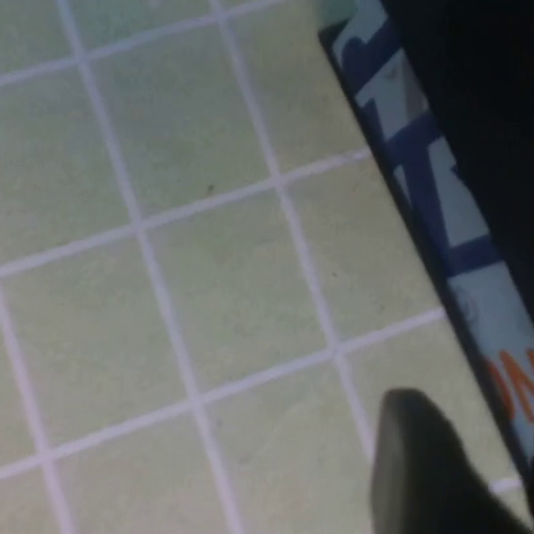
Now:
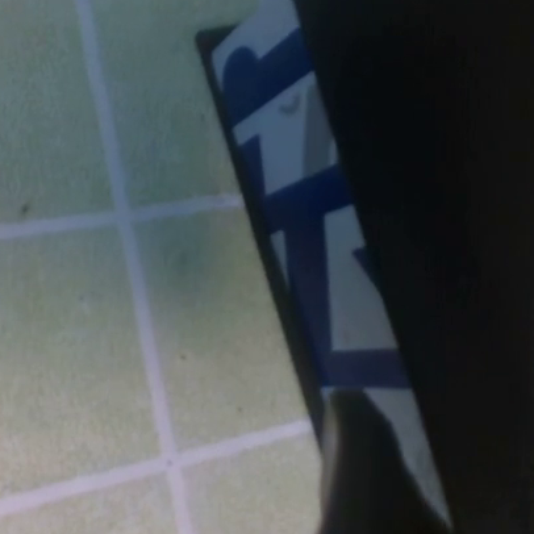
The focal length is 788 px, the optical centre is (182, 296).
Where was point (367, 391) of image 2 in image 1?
[477, 281]
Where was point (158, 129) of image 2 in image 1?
[294, 112]
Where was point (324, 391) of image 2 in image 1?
[449, 281]
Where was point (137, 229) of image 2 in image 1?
[289, 189]
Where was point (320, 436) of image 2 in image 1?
[453, 318]
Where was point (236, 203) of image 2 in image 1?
[361, 155]
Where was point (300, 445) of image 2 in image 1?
[433, 328]
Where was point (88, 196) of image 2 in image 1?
[251, 171]
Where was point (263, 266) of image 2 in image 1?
[387, 200]
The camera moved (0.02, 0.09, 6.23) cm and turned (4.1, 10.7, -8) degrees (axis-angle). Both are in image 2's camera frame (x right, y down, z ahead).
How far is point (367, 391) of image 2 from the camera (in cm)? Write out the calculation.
In image 1: (477, 281)
Lens distortion: small
With the camera's turn undone = (477, 281) rotated by (-4.1, -10.7, 8) degrees = (315, 366)
Parallax in x = 315 − 367 = -52 px
Pixels from centre = 315 − 182 = 133 px
Depth = (focal length × move right − pixels from centre × move ahead) / parallax = (788 × 0.02 − 133 × 6.23) / (-52) = (15.76 − 828.59) / (-52) = -812.83 / (-52) = 15.6 cm
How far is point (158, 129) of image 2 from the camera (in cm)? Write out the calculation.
In image 1: (294, 112)
Lens distortion: small
With the camera's turn undone = (294, 112) rotated by (-4.1, -10.7, 8) degrees = (166, 179)
Parallax in y = 179 − 129 = 50 px
Pixels from centre = 179 − 296 = -117 px
Depth = (focal length × move down − pixels from centre × move ahead) / parallax = (788 × 0.09 − (-117) × 6.23) / 50 = (70.92 − (-728.91)) / 50 = 799.83 / 50 = 16.0 cm
